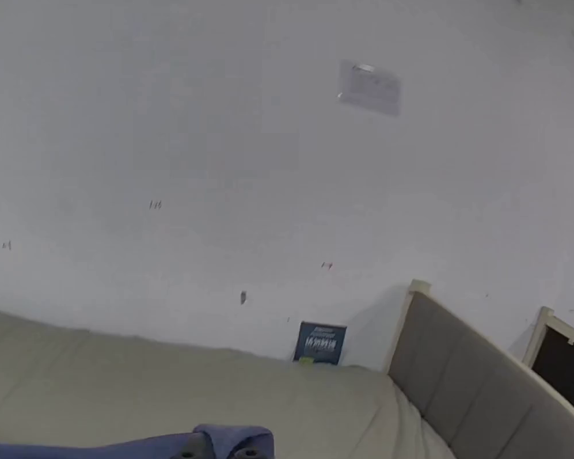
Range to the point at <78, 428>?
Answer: 51.2 cm.
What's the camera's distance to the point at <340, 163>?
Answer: 111.6 cm.
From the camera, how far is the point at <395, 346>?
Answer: 110.5 cm.
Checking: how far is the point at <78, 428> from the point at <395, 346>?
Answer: 104.1 cm.
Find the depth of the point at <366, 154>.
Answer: 112.3 cm.
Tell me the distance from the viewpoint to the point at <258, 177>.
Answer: 109.0 cm.
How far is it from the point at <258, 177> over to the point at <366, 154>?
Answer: 38.2 cm.
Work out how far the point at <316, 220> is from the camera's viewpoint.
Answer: 112.8 cm.
